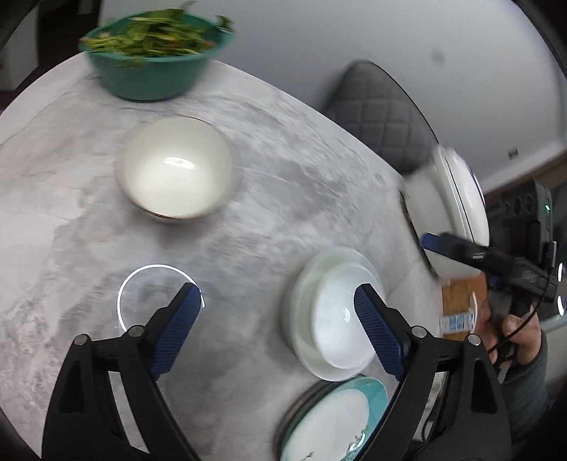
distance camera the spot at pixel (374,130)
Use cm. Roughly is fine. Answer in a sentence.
It's about 75 centimetres away.
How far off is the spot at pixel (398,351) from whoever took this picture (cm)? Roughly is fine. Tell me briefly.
About 6 centimetres.
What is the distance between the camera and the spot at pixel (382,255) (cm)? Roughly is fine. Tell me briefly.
42 centimetres or so.
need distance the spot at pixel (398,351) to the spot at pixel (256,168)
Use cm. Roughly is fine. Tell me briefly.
Roughly 30 centimetres.
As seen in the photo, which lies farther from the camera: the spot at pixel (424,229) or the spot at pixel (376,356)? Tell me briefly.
the spot at pixel (424,229)
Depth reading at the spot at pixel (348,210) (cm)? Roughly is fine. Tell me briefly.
Roughly 41 centimetres from the viewpoint.
